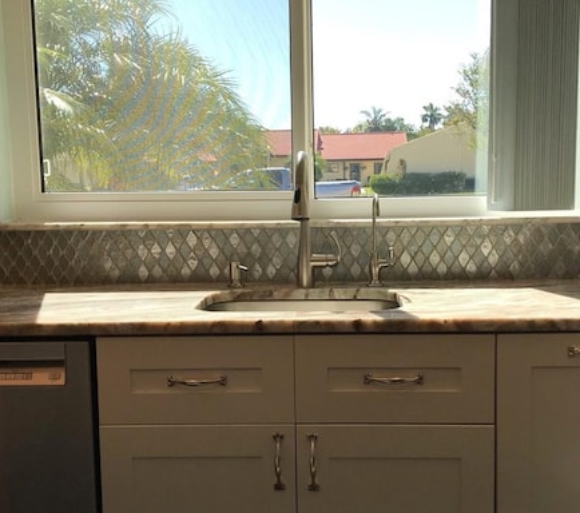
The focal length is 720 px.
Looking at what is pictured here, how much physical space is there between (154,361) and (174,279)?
605mm

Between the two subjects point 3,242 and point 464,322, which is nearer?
point 464,322

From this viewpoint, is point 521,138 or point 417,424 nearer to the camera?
point 417,424

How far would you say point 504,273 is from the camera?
7.11 feet

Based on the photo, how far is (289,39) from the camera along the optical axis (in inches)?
88.3

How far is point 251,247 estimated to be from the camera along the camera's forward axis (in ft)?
7.21

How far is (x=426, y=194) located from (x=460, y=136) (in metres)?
0.20

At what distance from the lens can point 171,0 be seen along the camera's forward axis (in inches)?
88.1

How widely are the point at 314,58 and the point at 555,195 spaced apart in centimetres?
84

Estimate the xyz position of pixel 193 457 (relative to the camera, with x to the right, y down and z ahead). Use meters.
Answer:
(-0.22, 0.46, 1.64)

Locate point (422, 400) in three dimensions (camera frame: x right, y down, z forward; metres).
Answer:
(0.30, 0.32, 1.62)

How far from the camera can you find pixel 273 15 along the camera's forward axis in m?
2.24

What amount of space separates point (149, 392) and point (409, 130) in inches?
45.5

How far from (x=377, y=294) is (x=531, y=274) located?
0.48 metres

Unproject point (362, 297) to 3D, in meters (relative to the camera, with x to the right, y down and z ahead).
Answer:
(0.21, 0.12, 2.08)

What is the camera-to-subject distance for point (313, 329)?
1602mm

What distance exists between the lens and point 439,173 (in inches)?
88.9

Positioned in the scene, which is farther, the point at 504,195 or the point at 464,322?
the point at 504,195

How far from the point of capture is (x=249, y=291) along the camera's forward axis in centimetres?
208

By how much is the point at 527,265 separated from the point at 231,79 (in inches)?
41.8

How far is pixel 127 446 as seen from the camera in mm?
1646
